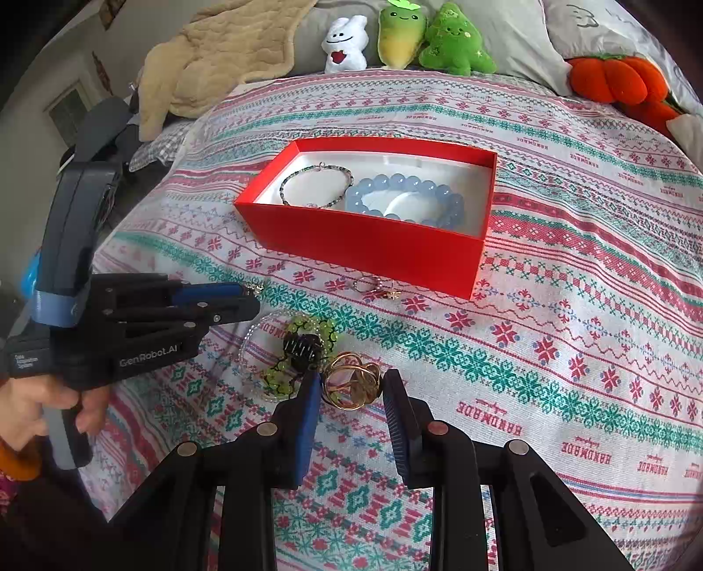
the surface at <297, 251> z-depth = 21.1 centimetres
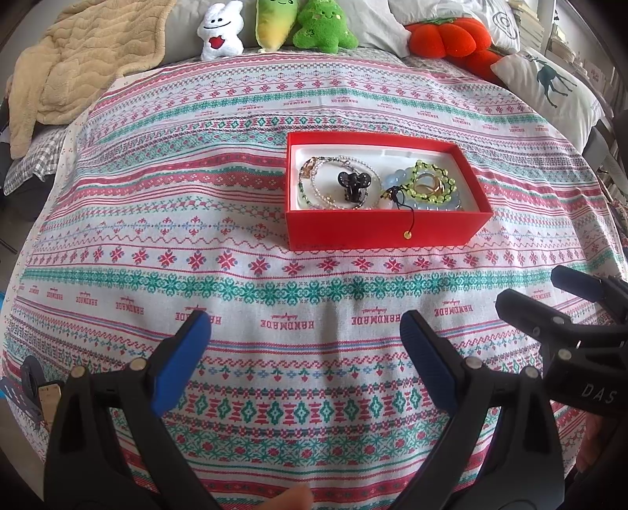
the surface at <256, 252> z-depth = 20.3 centimetres
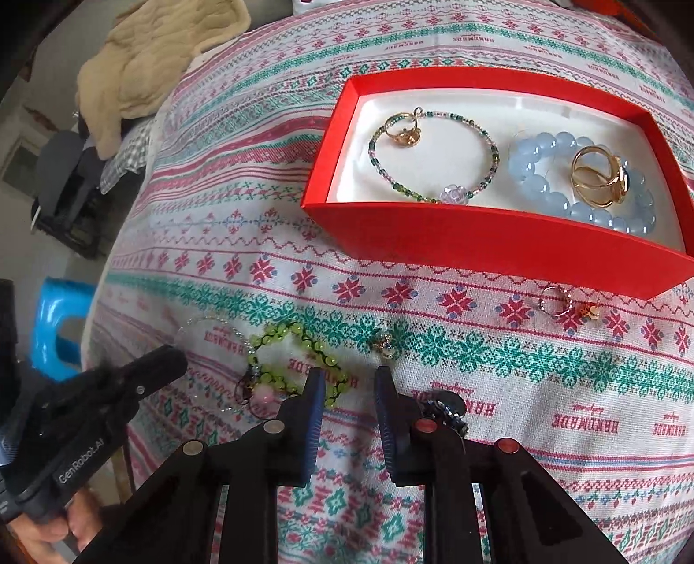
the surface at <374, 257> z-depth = 14.2 centimetres
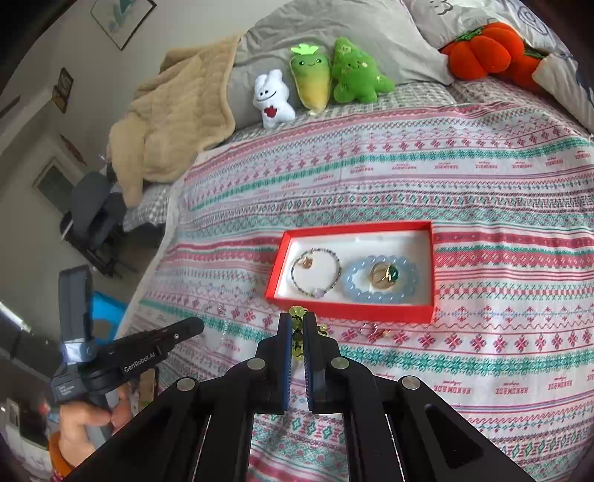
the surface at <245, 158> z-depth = 51.7 centimetres
